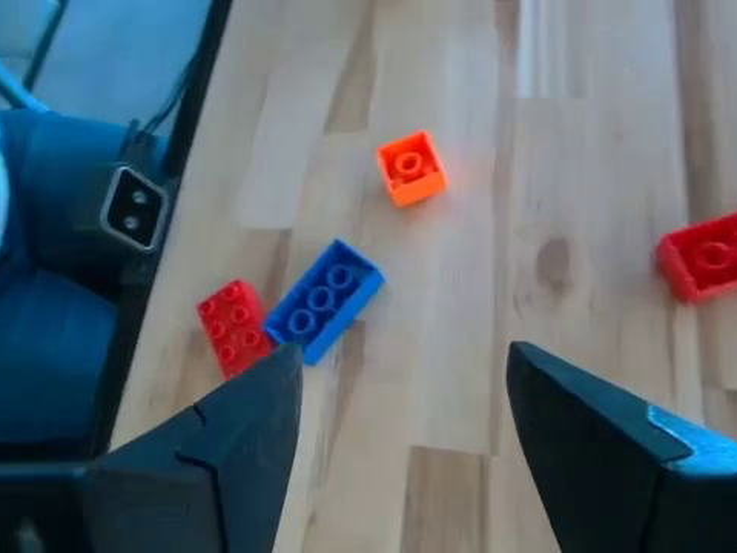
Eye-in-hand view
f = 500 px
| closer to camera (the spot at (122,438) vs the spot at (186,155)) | The spot at (122,438) |
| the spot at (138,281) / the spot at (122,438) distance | 3.9 inches |
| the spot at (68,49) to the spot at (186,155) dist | 69.3 inches |
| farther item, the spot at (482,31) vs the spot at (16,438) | The spot at (16,438) |
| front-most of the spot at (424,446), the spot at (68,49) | The spot at (424,446) |
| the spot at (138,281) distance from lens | 12.9 inches |
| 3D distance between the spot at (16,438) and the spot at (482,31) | 25.4 inches |
